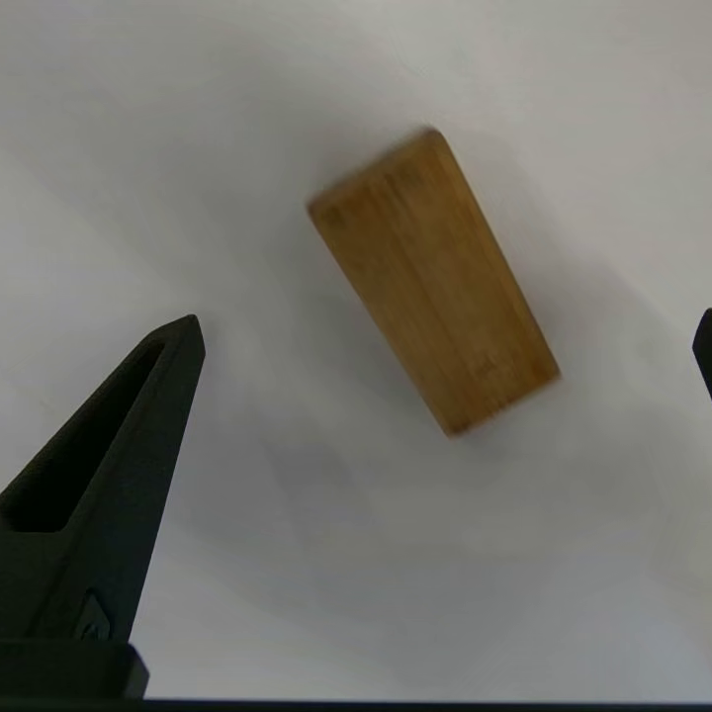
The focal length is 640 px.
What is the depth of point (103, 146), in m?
0.147
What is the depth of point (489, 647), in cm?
22.6
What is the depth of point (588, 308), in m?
0.183
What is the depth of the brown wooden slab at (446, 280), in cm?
14.7
